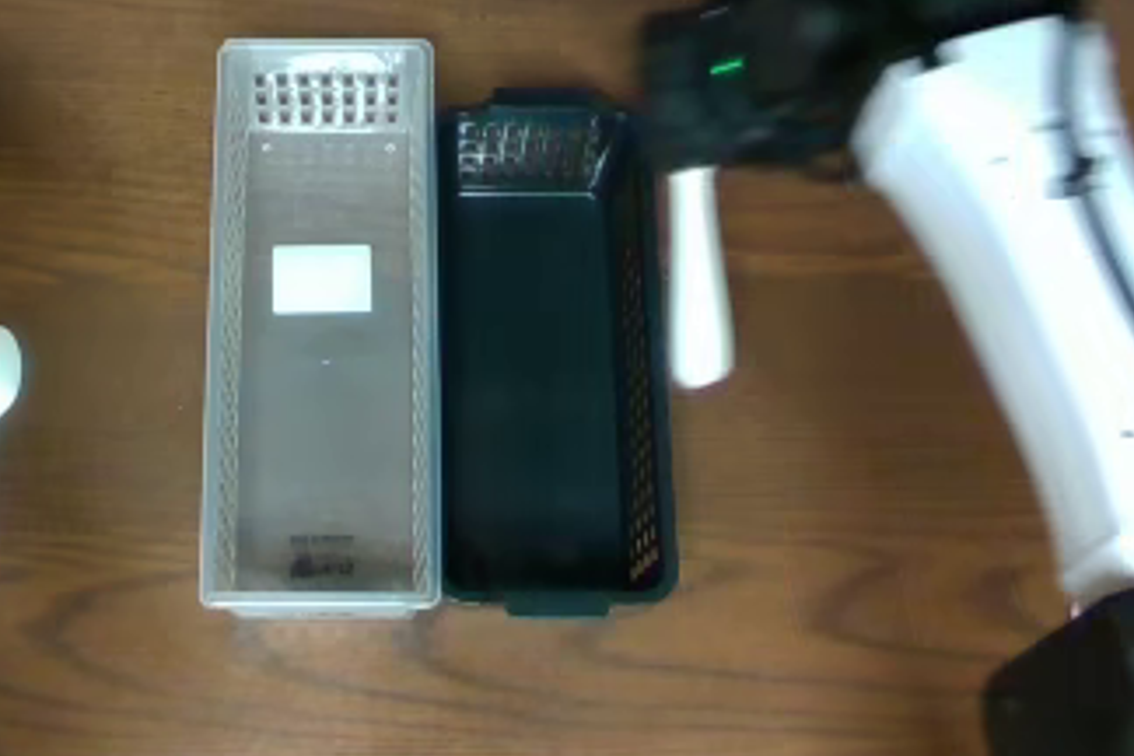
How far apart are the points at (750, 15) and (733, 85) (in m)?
0.029
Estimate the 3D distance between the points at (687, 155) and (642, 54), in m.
0.049
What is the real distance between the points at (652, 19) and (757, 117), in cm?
7.2
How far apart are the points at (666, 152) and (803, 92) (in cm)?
9.6
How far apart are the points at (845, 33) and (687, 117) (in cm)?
16.9
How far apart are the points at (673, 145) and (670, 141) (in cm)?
0.2
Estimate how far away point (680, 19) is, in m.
0.697
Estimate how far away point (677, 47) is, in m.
0.697
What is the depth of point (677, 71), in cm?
69.6
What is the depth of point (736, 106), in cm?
66.4
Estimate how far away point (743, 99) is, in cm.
65.4
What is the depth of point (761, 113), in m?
0.650
